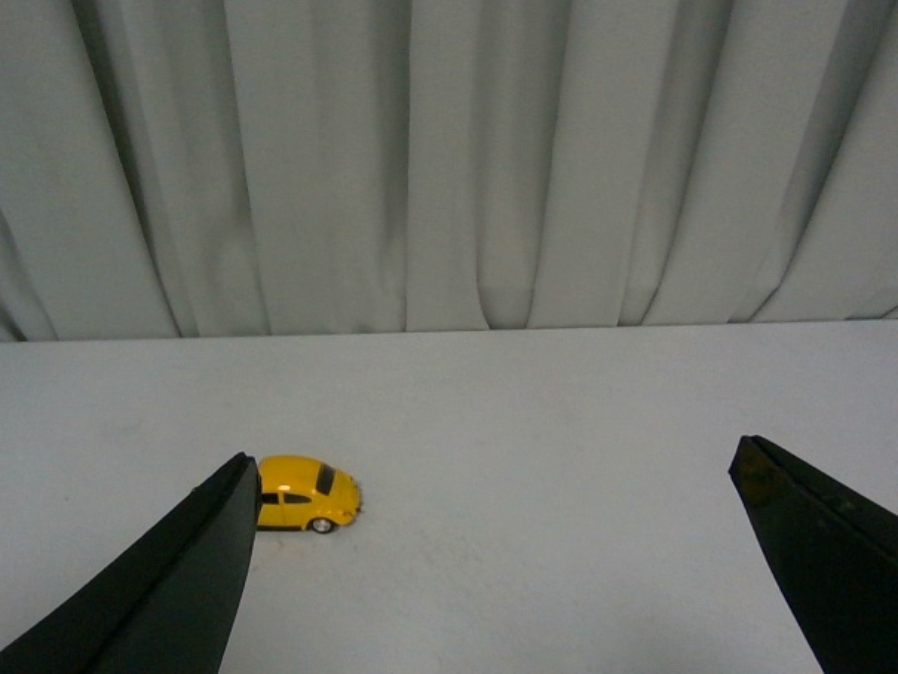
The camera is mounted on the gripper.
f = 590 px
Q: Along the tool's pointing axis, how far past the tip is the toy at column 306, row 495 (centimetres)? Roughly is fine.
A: 18 cm.
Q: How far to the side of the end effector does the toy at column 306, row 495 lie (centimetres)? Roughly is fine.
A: 8 cm left.
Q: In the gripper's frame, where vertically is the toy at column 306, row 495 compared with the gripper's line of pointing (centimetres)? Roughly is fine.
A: 20 cm down.
